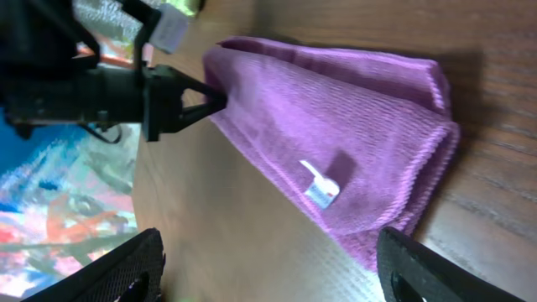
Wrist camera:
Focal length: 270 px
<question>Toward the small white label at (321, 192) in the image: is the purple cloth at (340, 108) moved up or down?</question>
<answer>down</answer>
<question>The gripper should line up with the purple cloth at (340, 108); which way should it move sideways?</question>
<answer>right</answer>
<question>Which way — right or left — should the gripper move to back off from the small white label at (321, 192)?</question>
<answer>left</answer>
